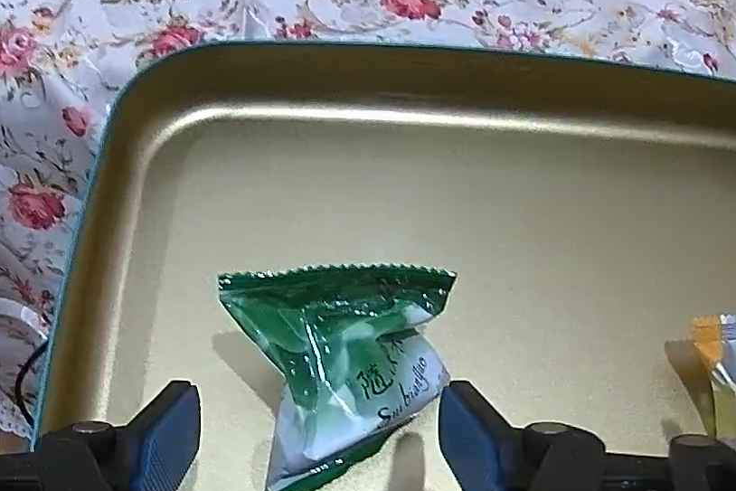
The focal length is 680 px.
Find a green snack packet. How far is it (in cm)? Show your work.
Location: (350, 353)
Edge pixels: (331, 266), (376, 450)
Apparent span = sqrt((376 - 331)^2 + (450 - 266)^2) = 189 px
True span ≈ 5.3 cm
Distance from the camera = focal length * true span / apparent span = 680 * 5.3 / 189 = 19.1 cm
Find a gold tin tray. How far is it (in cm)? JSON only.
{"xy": [596, 206], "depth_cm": 24.4}
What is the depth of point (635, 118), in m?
0.261
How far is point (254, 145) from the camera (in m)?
0.253
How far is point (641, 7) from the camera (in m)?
0.288
